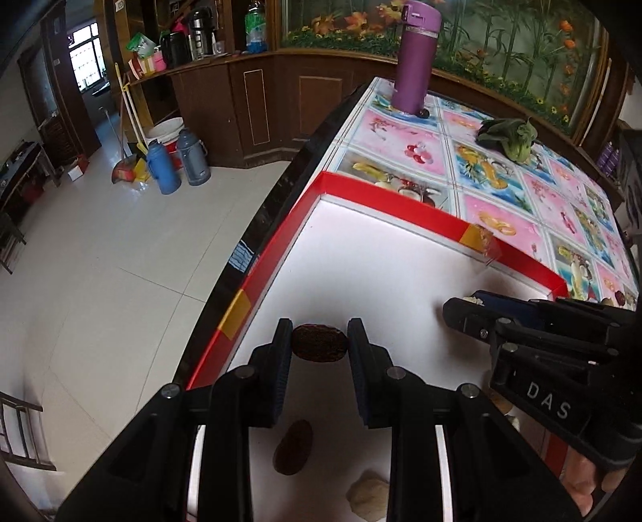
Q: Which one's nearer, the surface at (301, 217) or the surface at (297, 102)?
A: The surface at (301, 217)
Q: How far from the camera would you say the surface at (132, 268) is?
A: 101.7 centimetres
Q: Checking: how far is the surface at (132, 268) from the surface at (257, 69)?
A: 120.0 centimetres
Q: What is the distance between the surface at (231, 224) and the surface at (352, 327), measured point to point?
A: 117.5 centimetres
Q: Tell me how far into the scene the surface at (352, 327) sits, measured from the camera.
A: 11.1 centimetres
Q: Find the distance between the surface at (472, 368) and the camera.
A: 12.9 centimetres
